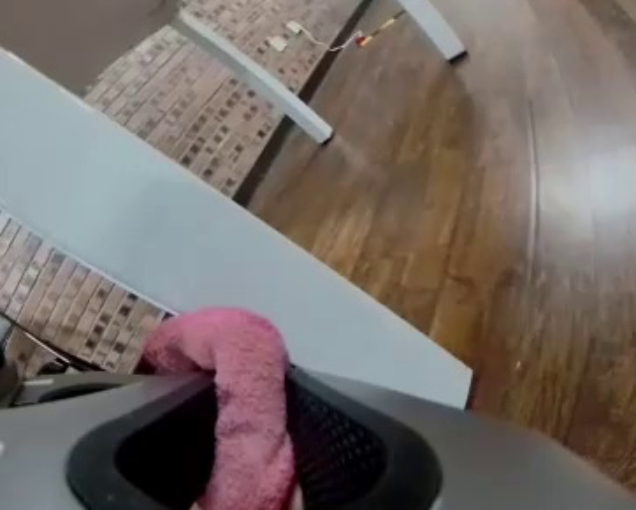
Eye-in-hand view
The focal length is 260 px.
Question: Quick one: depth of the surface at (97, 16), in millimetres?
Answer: 320 mm or so.

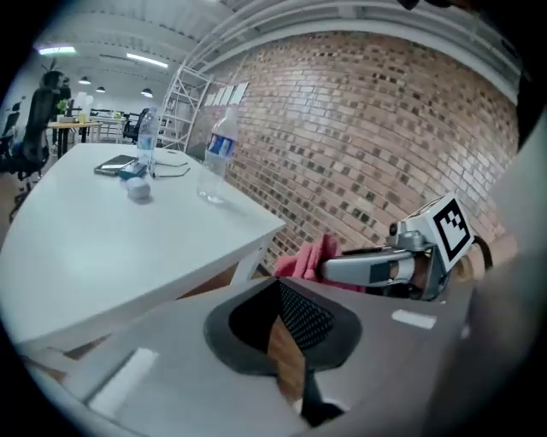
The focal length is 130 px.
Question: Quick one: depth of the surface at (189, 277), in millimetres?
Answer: 147 mm or so.

